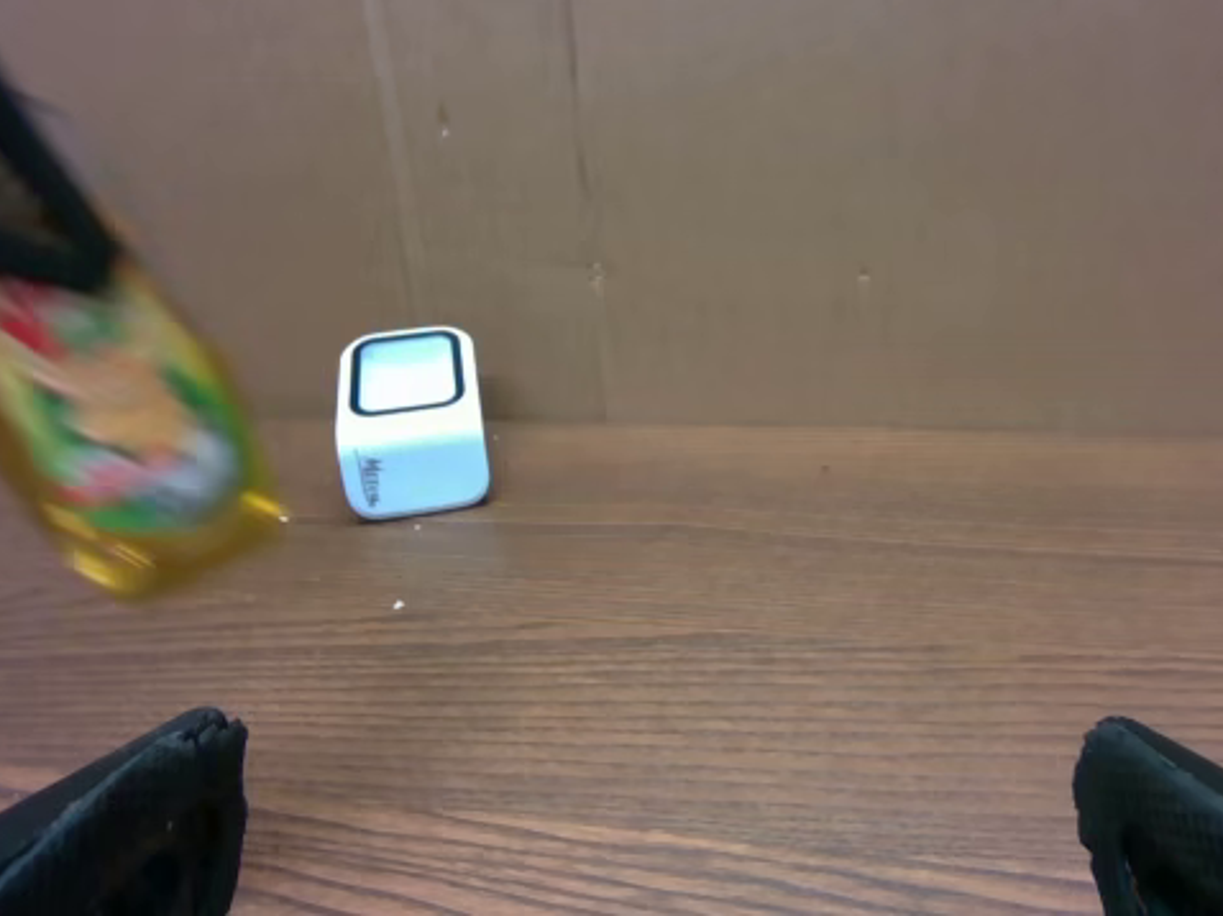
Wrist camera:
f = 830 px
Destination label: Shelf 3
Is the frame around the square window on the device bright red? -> No, the frame around the square window is dark, not bright red.
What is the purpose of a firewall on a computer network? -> A firewall monitors network traffic and blocks connections that its security rules do not permit.
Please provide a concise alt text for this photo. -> A white device with a square window stands on a wood-grain surface, with a blurred yellow container to its left.
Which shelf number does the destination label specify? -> The destination label specifies shelf 3.
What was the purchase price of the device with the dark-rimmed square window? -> The photo does not show what the device cost, so its price cannot be determined.
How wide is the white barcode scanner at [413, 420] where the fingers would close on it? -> 89 millimetres
